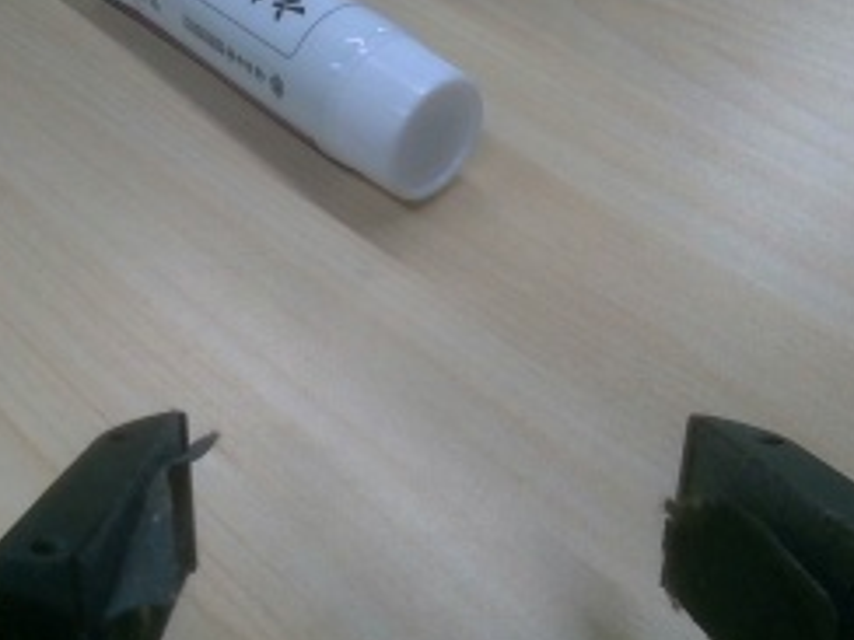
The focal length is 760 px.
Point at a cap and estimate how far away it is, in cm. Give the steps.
Location: (404, 124)
Opposite edges: (343, 77), (465, 159)
Span in pixels = √((465 − 343)² + (159 − 77)²) = 147 px
True span ≈ 3.1 cm
Distance = focal length × true span ÷ span in pixels = 760 × 3.1 ÷ 147 = 16.0 cm
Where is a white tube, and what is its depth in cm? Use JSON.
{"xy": [316, 54], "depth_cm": 15.4}
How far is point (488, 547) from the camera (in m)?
0.132
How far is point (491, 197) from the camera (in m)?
0.172
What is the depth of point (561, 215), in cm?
16.9
